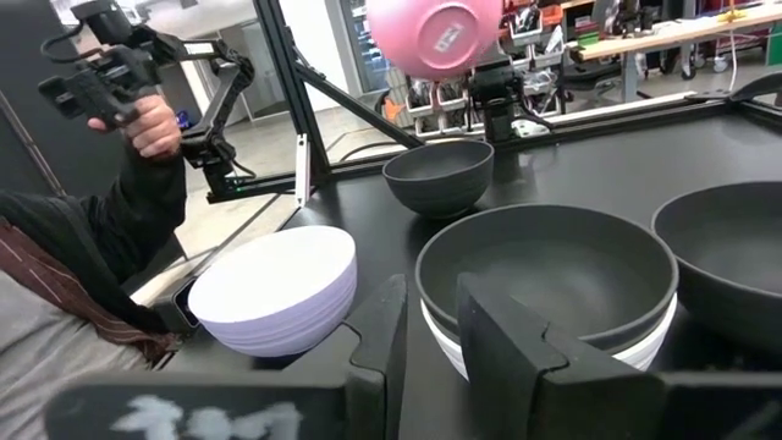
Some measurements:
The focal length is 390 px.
Input: Lateral offset direction of the white bowl at 637,356 relative to the TCP: left or right?
Output: right
Input: In this picture, the matt black bowl at 717,225 is left of the gripper or right?
Output: right
Input: How much further along its pointing direction must the tool tip go to reach the level of the white bowl at 637,356?
Output: 6.2cm
Input: In the gripper's camera frame: up or down to point at the white bowl at 637,356?
Output: down
